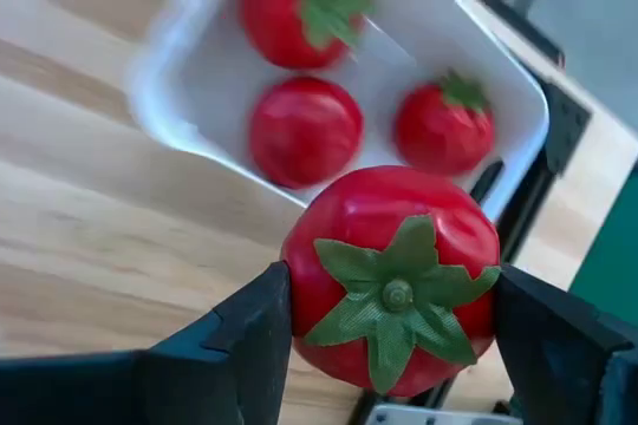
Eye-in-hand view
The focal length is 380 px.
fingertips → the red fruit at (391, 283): 2 centimetres.
